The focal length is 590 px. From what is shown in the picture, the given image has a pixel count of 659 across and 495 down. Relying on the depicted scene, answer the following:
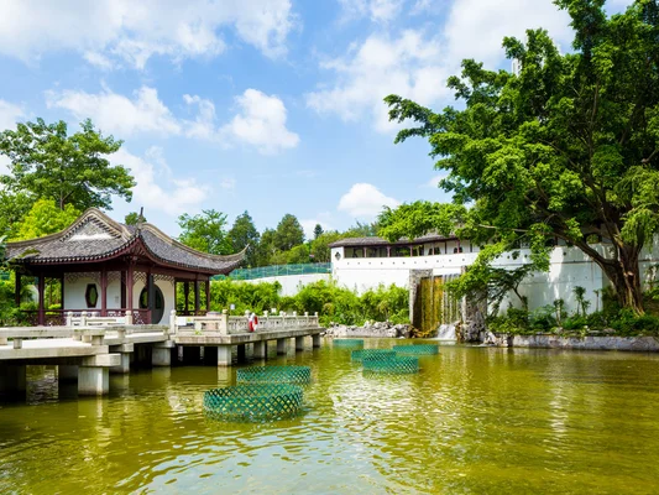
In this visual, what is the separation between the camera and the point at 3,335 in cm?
1220

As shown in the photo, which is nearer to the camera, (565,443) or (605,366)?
(565,443)

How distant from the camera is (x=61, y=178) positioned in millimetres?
42281

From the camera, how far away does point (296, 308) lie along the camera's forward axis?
4648 centimetres

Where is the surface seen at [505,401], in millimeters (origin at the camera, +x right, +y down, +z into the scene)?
(3816, 3345, 12793)

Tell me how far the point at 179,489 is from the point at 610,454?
5887mm

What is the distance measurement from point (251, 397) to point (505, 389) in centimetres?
697

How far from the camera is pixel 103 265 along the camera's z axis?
22403 millimetres

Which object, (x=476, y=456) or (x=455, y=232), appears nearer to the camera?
(x=476, y=456)

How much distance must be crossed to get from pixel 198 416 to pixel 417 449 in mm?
4652

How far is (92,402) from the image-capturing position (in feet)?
41.6

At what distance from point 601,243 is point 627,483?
27868 mm

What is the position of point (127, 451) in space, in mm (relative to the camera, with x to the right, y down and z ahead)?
(-2987, 3015, 8744)

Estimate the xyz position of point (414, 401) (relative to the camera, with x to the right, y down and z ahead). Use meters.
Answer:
(1.86, 3.35, 12.84)

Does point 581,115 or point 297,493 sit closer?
point 297,493

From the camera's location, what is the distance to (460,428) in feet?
32.9

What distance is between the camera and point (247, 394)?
11.5 metres

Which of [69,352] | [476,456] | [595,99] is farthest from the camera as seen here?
[595,99]

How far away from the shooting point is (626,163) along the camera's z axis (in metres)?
27.5

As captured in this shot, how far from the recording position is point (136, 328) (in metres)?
19.1

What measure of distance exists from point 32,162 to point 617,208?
125 ft

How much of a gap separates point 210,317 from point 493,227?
15205 mm

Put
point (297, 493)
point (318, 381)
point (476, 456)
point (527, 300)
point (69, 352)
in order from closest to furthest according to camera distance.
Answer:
point (297, 493)
point (476, 456)
point (69, 352)
point (318, 381)
point (527, 300)
